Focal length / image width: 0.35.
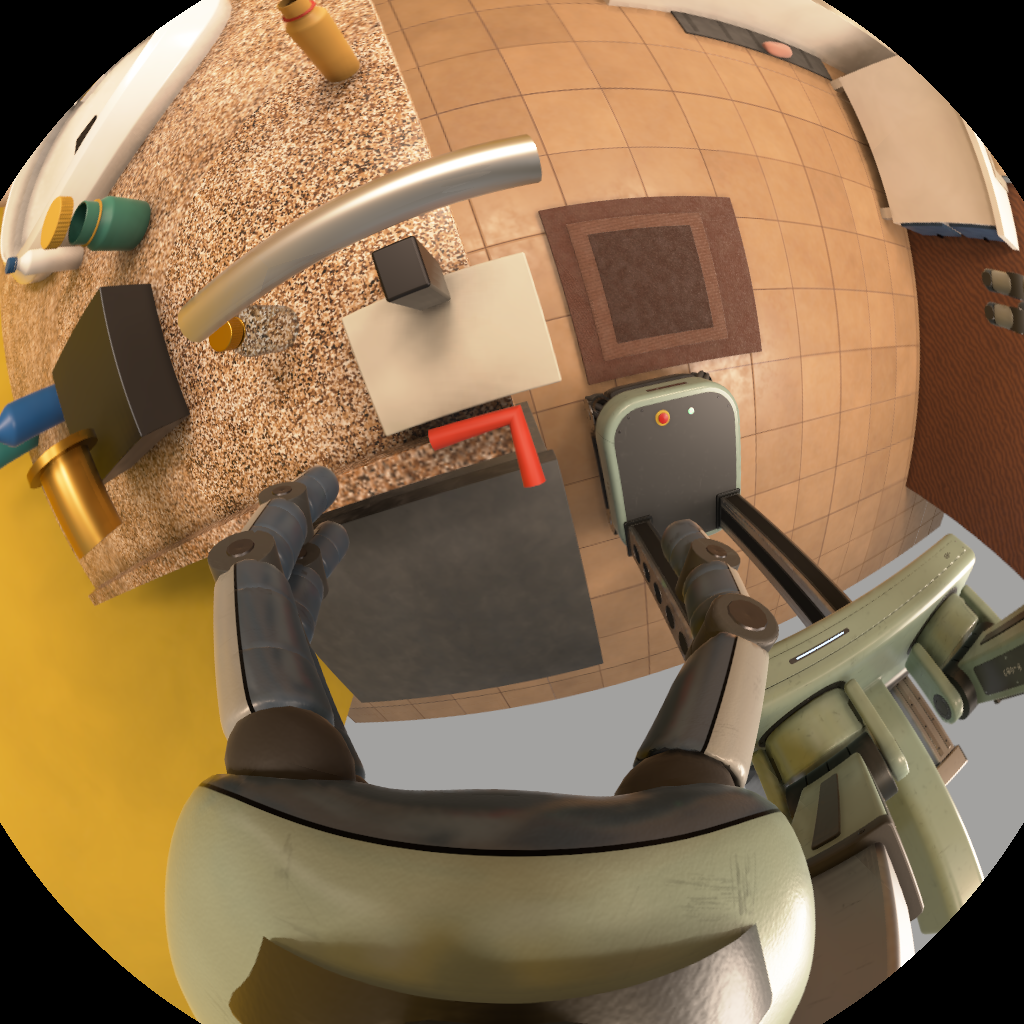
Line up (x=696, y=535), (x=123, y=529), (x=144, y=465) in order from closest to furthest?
(x=696, y=535)
(x=144, y=465)
(x=123, y=529)

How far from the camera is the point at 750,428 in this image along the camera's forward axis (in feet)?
4.103

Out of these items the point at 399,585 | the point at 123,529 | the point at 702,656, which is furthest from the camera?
the point at 399,585

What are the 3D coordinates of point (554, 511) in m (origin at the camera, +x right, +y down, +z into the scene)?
(0.077, -0.001, 0.652)

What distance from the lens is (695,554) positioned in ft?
0.340

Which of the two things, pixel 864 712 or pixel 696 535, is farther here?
pixel 864 712

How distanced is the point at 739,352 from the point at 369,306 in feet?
4.525

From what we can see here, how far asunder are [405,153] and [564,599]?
0.777 metres

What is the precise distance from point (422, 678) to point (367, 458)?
759 mm

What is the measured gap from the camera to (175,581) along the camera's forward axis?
78.5 centimetres

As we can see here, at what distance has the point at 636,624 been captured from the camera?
1.734 meters

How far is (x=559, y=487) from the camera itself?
2.065 feet

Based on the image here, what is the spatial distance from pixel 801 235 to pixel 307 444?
1850 mm

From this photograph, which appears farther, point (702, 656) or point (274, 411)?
point (274, 411)

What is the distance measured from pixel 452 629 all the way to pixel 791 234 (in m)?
1.897

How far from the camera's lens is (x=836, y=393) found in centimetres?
115.7

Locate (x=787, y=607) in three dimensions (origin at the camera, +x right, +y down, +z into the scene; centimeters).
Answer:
(177.3, 61.5, 179.5)

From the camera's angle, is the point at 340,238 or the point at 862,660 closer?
the point at 340,238

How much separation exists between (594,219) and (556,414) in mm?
707

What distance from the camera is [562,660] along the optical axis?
0.855m

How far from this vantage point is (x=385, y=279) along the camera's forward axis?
0.144 metres

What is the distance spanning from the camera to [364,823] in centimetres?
2.3

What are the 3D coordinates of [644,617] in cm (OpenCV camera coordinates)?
(67.9, 54.1, 171.3)
